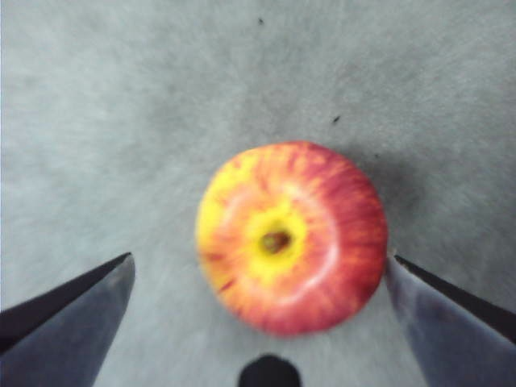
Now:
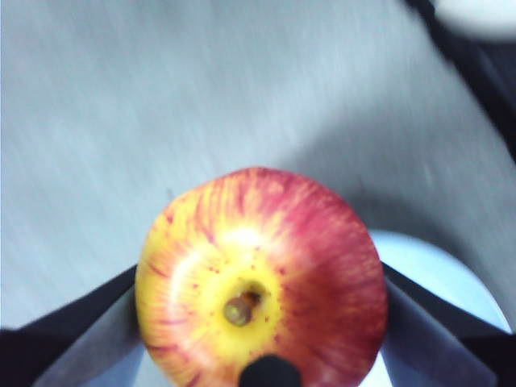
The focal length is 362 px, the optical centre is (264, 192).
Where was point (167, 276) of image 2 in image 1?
moved
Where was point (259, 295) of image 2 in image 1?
moved
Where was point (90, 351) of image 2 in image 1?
on the gripper
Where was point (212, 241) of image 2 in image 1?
moved
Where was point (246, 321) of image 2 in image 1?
moved
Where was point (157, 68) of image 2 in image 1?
hidden
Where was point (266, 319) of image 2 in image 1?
moved
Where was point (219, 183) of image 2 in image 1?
moved
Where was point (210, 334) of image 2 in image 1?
moved
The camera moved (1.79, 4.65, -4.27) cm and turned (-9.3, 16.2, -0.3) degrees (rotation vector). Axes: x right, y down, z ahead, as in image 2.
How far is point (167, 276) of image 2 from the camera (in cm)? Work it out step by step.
In image 1: it moved, so can't triangulate
Depth ≈ 8.6 cm
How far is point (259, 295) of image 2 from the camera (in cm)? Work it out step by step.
In image 1: it moved, so can't triangulate
Depth ≈ 8.4 cm
